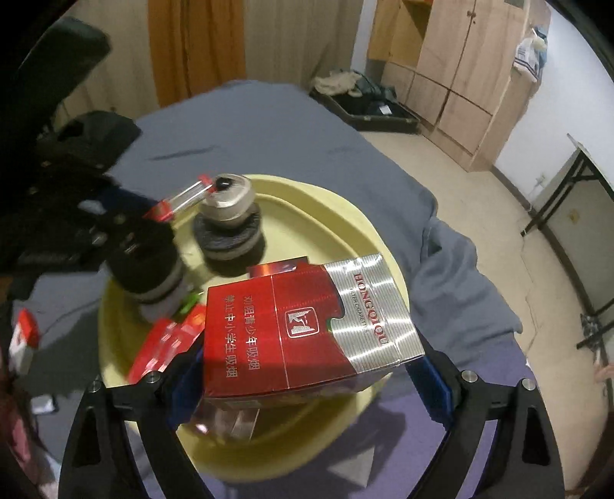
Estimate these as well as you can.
The distance from the camera to point [456, 402] comes out to 5.5 cm.
As the crow flies, point [456, 402] to point [373, 412] is 15.1 cm.
Point [365, 278] is at a depth of 10.2 cm.
Checking point [373, 412] against point [347, 138], the farther from the camera turns out to be point [347, 138].
Of the two, point [287, 88] and point [369, 164], the farther is point [287, 88].
From where the picture was taken, point [301, 98] is about 50.2 cm away.
The segment joining point [369, 164] and point [347, 138] has a length of 8.6 cm.
